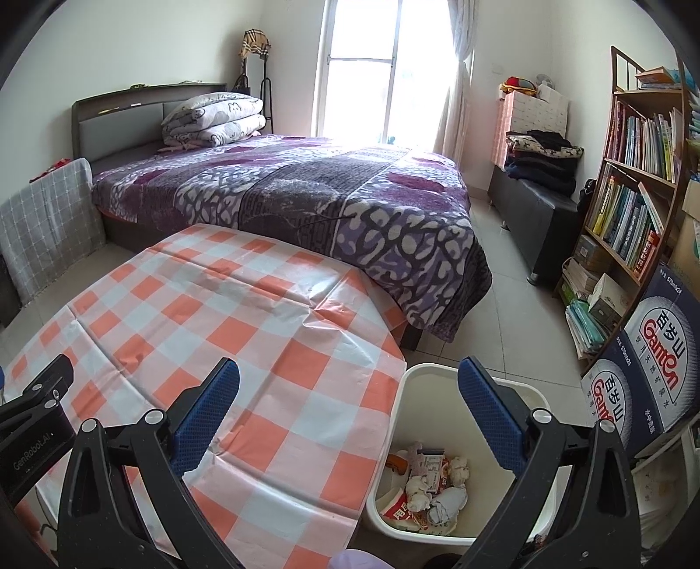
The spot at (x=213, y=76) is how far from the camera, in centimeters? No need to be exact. 165 centimeters
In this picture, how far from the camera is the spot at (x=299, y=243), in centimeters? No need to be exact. 59 centimeters
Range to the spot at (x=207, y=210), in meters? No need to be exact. 0.64 meters
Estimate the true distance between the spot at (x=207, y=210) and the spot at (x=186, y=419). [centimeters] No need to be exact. 72 centimeters
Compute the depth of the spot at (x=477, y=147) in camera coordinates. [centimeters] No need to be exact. 198 centimeters
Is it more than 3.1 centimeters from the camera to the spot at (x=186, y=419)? Yes
